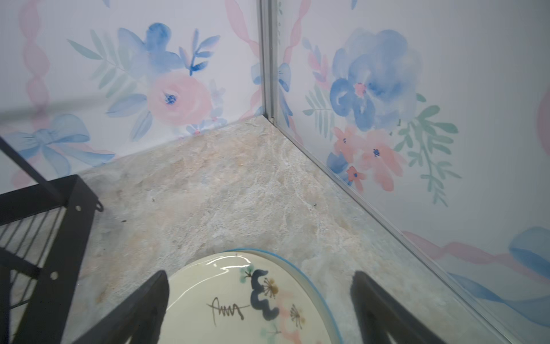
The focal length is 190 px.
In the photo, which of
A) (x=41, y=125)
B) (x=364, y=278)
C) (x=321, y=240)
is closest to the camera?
(x=364, y=278)

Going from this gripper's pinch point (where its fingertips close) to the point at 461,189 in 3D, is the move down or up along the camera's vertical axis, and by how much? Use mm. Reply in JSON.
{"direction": "up", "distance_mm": 31}

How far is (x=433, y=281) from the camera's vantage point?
23.4 centimetres

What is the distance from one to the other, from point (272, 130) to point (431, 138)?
1.031 feet

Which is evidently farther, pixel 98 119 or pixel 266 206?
pixel 98 119

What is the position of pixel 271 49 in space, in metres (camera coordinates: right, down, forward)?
(0.029, -0.281, 0.470)

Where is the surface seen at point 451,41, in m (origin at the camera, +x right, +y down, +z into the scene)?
(0.196, -0.125, 0.197)

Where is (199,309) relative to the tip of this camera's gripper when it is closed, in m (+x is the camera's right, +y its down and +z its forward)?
(-0.068, 0.096, 0.125)

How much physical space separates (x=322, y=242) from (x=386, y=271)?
0.267 ft

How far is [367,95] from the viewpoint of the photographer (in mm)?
300

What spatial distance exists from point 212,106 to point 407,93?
42.0 centimetres

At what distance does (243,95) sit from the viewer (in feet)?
1.751

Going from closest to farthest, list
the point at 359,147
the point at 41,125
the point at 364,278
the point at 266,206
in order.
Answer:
the point at 364,278 → the point at 266,206 → the point at 359,147 → the point at 41,125

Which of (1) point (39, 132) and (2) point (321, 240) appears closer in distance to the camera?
(2) point (321, 240)

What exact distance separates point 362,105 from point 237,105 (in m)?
0.333

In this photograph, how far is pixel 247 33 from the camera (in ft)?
1.493

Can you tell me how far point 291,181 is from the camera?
14.29 inches

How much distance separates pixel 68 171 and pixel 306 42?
1.901 feet

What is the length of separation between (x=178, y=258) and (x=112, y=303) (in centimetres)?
8.4

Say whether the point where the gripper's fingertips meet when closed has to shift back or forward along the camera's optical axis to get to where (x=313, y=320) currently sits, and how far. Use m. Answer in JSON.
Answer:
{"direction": "forward", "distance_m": 0.102}

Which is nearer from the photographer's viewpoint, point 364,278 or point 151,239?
point 364,278

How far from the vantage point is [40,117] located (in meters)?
0.371

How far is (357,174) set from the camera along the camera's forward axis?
37.5 centimetres

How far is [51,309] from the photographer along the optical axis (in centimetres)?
20.1

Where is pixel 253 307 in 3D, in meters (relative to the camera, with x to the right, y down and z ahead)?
(-0.007, 0.143, 0.218)

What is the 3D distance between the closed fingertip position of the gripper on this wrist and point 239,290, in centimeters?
15.4

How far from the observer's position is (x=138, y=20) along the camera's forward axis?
36.2 centimetres
